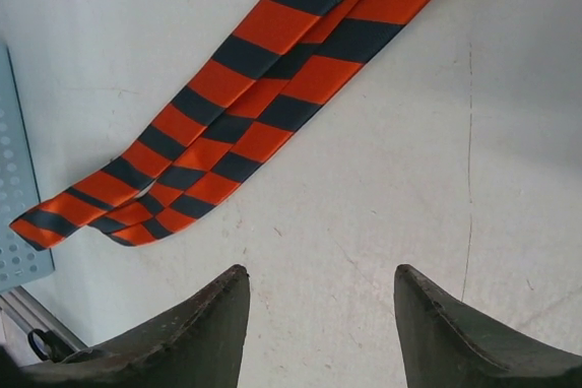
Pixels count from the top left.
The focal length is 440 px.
How distant is the fabric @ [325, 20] from the gripper fingertips?
132mm.
